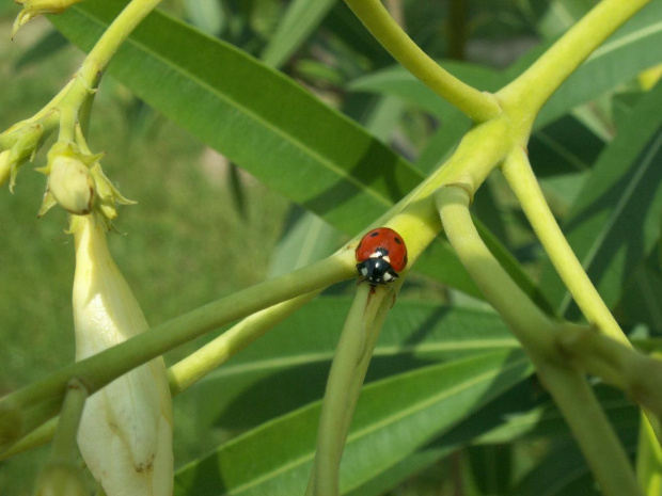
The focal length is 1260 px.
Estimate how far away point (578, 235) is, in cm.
22.6
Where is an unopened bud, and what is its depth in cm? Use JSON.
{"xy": [71, 181], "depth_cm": 13.6}
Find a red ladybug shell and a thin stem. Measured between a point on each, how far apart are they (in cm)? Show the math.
Red ladybug shell: at (383, 246), depth ≈ 14.8 cm
Thin stem: at (557, 244), depth ≈ 15.4 cm
Offset across the image ≈ 2.1 cm
Depth offset = 15.4 − 14.8 = 0.6 cm
Total distance = √(offset across the image² + depth offset²) = √(2.1² + 0.6²) = 2.2 cm
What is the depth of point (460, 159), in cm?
16.6
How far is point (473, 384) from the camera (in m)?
0.22
